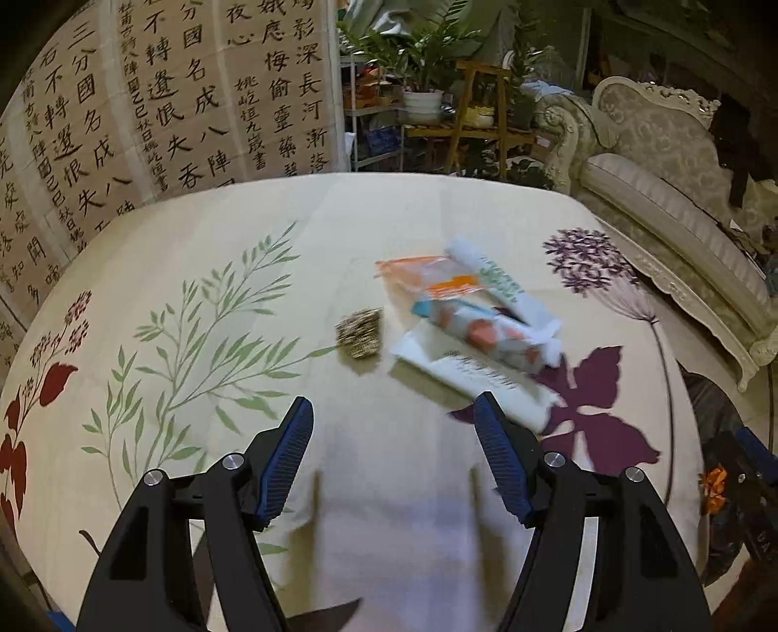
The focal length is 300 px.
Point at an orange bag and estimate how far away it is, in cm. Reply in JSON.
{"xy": [421, 274], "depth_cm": 20.3}
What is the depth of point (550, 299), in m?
0.19
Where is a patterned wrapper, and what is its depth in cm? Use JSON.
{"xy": [482, 335], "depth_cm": 14.8}
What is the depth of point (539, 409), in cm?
13.3
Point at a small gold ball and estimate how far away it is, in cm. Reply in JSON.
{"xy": [360, 333], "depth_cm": 16.1}
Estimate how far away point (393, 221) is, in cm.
25.1
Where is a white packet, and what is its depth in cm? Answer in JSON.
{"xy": [467, 379], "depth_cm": 14.7}
